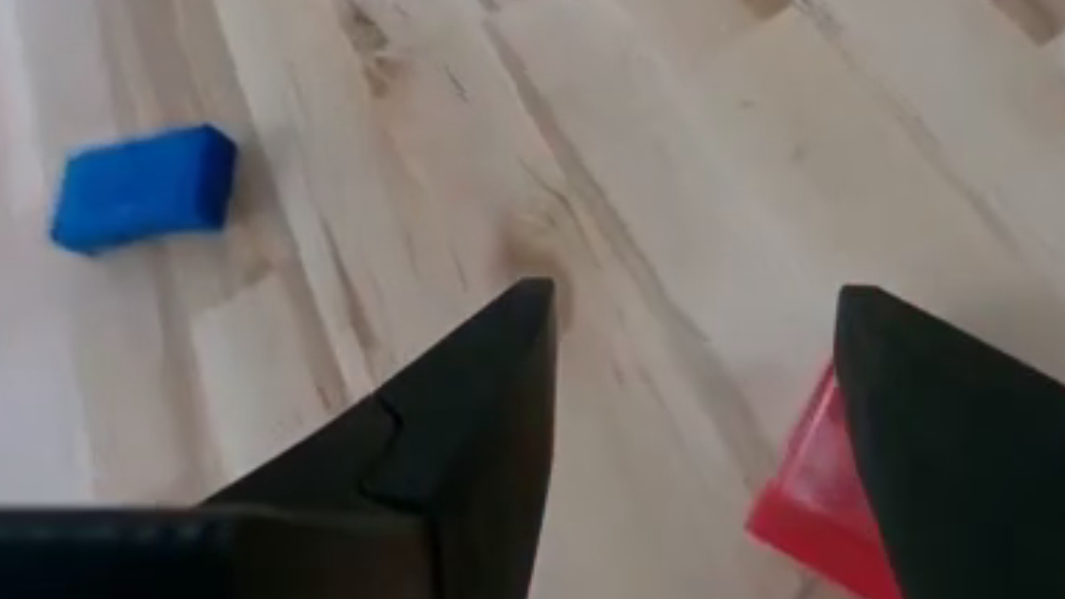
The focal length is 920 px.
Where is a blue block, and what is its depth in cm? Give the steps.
Pixel: (145, 187)
Opposite edges: (57, 205), (232, 173)
Span in the image = √((232 - 57)² + (205 - 173)²) = 178 px
Actual span ≈ 6.3 cm
Depth = focal length · actual span / span in the image = 920 · 6.3 / 178 = 32.6 cm
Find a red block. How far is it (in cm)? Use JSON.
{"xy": [812, 521], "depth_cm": 19.3}
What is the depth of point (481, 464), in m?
0.07
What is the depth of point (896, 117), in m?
0.26
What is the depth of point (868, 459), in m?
0.10
